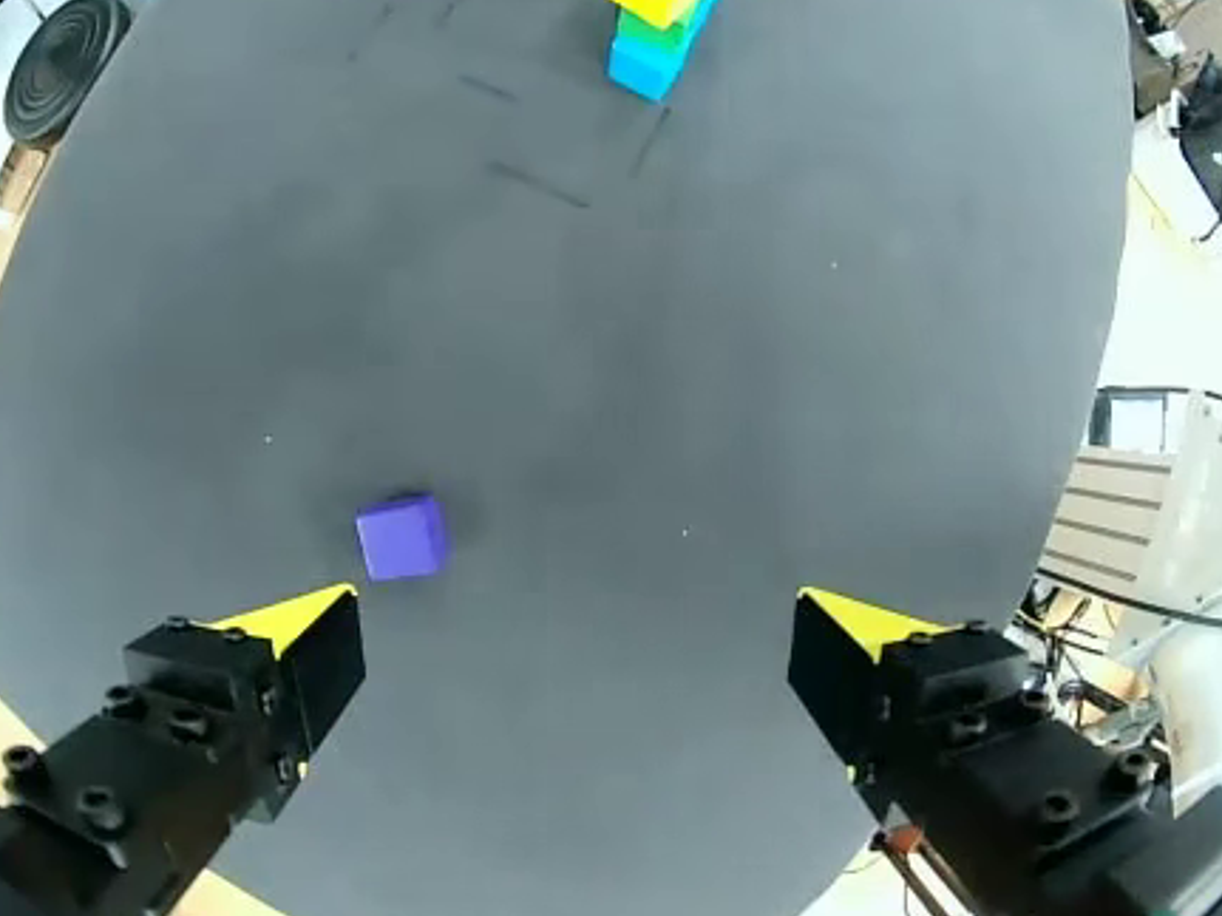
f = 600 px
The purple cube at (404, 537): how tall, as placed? 0.029 m
